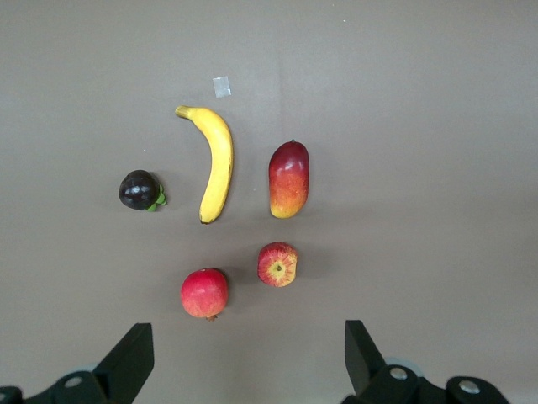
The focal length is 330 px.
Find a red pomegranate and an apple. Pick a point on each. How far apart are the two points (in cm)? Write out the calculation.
Red pomegranate: pixel (204, 289), depth ≈ 51.0 cm
Apple: pixel (277, 257), depth ≈ 51.5 cm
Difference across the image ≈ 12.5 cm
Depth difference = 51.5 - 51.0 = 0.5 cm
Distance = sqrt(difference across the image^2 + depth difference^2) = sqrt(12.5^2 + 0.5^2) = 12.5 cm
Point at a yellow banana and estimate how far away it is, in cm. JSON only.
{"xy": [212, 125], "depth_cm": 49.6}
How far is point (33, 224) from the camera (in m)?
0.554
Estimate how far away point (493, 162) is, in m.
0.536
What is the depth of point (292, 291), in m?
0.581
